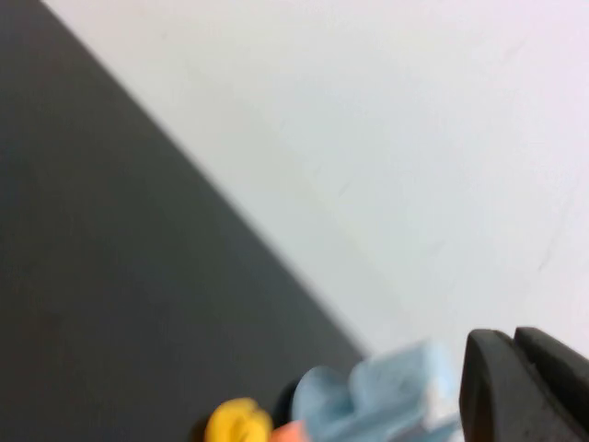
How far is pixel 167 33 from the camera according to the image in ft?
1.894

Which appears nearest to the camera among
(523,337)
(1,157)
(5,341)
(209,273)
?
(523,337)

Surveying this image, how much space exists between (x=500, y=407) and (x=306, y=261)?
2.077 feet

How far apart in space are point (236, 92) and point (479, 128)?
0.881 feet

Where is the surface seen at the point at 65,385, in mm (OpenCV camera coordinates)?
(-141, 97, 345)

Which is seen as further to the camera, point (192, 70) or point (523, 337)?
point (192, 70)

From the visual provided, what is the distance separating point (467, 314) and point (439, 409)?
0.278 metres

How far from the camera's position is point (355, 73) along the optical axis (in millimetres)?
593

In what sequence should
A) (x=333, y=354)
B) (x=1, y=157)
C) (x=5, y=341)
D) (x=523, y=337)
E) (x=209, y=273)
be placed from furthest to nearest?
(x=333, y=354), (x=209, y=273), (x=1, y=157), (x=5, y=341), (x=523, y=337)

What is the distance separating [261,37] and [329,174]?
0.171m

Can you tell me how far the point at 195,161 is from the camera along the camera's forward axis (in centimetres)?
64.8

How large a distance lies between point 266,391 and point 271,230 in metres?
0.220

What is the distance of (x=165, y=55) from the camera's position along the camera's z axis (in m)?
0.588

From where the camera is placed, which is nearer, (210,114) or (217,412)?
(217,412)

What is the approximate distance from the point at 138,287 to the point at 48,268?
0.083 metres

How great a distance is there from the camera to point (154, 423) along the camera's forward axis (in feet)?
1.284

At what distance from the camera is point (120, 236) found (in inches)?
18.28

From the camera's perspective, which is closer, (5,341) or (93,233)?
(5,341)

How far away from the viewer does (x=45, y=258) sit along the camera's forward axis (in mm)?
383

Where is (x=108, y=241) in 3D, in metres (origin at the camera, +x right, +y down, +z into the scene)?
(-0.150, 0.012, 0.447)

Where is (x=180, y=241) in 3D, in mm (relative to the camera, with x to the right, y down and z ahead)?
(-112, 15, 539)

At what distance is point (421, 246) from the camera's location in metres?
0.703

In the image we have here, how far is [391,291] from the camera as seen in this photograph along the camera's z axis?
2.430 ft
